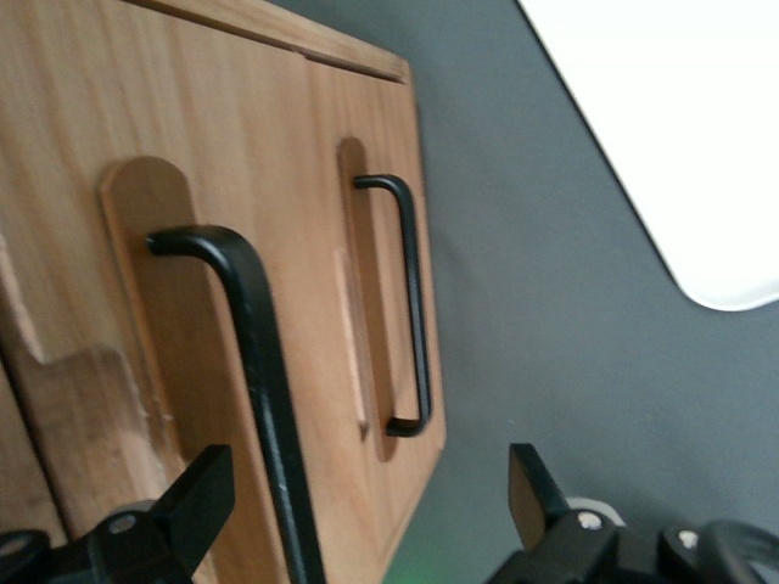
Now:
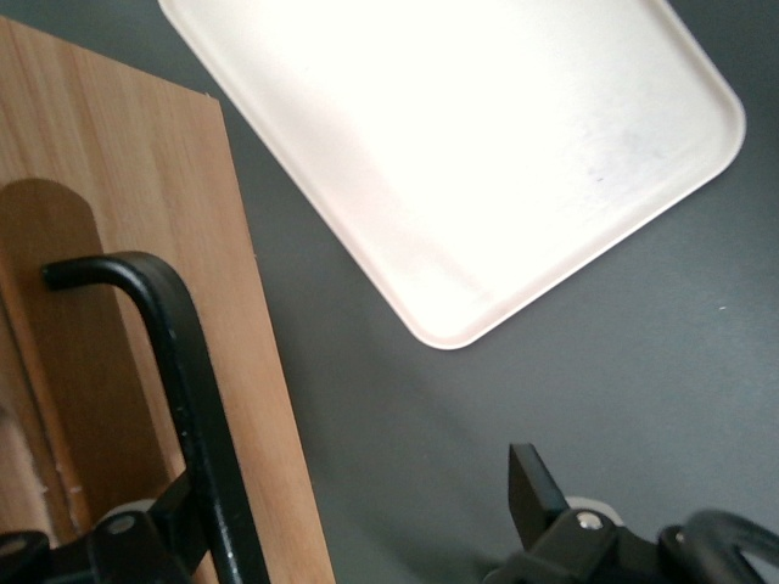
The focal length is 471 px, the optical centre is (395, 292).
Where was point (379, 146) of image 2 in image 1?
[693, 63]
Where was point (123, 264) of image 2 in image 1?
moved
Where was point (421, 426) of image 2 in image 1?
[655, 386]
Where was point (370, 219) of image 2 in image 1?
[657, 152]
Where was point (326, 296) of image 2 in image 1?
[577, 233]
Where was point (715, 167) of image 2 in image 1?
out of view
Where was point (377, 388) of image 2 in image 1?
[613, 340]
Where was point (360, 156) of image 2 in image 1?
[665, 74]
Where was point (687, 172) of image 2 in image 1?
out of view
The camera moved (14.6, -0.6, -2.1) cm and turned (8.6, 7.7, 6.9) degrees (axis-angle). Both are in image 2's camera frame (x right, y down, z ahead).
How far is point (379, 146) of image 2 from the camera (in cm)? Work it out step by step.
Same point in image 1: (693, 63)
Lens distortion: small
Without the rotation = (693, 63) rotated by (-8.6, -7.7, -6.9) degrees = (575, 131)
Parallax in x = 575 − 379 = 196 px
Pixels from centre = 575 − 395 = 180 px
Depth = (focal length × move right − pixels from centre × move ahead) / parallax = (471 × 14.6 − 180 × (-2.1)) / 196 = (6876.6 − (-378)) / 196 = 7254.6 / 196 = 37.0 cm
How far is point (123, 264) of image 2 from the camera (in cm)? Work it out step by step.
Same point in image 1: it moved, so can't triangulate
Depth ≈ 11.7 cm
